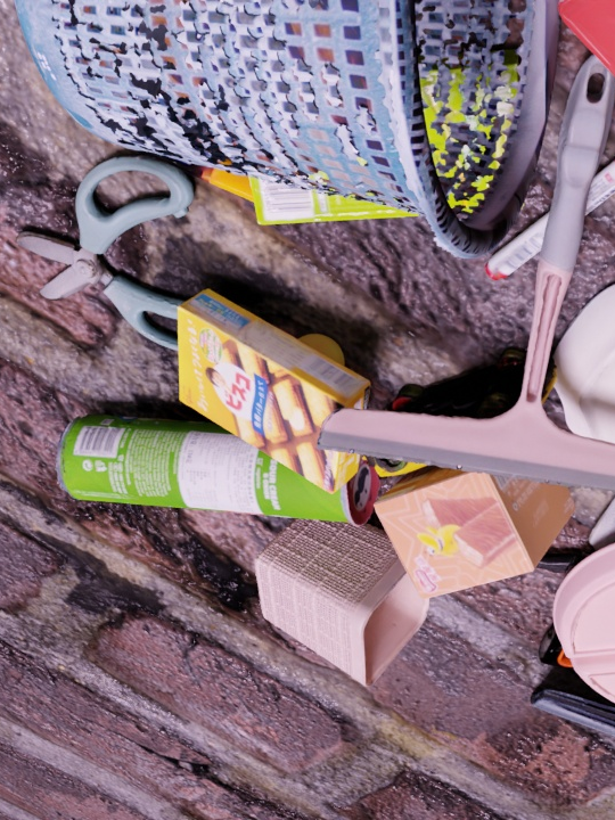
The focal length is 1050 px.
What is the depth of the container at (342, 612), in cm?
81.8
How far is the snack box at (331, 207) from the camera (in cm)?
58.8
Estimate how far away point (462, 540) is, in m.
0.683
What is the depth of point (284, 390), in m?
0.684
